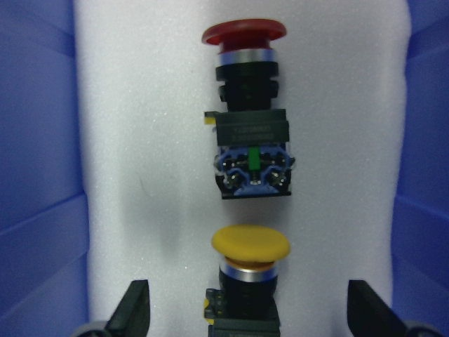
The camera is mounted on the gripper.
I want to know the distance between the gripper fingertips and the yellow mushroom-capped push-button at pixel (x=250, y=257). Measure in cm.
1.9 cm
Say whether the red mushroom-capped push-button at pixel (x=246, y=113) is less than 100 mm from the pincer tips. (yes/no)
yes
